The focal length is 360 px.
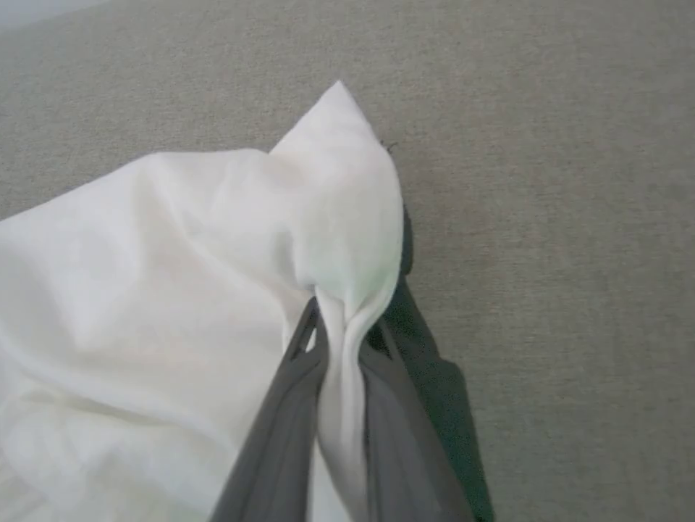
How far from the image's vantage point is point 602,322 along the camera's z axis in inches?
5.34

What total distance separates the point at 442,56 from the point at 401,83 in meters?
0.028

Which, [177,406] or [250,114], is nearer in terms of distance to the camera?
[177,406]

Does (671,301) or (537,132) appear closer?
(671,301)

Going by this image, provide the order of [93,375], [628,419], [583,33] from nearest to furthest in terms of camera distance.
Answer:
[628,419] → [93,375] → [583,33]

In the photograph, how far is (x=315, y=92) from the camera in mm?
192

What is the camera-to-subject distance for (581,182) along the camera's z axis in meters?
0.154

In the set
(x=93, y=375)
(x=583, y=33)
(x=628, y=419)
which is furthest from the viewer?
(x=583, y=33)

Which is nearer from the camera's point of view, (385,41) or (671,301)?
(671,301)

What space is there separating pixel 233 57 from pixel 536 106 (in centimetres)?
17.2

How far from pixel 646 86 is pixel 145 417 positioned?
10.67 inches

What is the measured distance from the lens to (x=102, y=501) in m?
0.136

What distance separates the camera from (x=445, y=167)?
164 mm

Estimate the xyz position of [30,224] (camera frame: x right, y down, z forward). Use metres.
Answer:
(-0.165, -0.019, 0.179)

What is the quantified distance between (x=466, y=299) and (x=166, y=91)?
0.673 feet

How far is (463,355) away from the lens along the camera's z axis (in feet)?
0.456

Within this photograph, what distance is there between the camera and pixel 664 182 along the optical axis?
15.0 centimetres

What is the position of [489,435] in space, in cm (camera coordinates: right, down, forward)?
(5.2, 6.4, 13.1)

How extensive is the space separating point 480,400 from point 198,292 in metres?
0.120

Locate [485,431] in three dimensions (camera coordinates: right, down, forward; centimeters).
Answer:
(5.1, 6.3, 13.2)

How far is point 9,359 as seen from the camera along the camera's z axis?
0.523 ft

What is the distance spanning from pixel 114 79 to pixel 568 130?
26.4 cm

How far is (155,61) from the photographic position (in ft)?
0.727
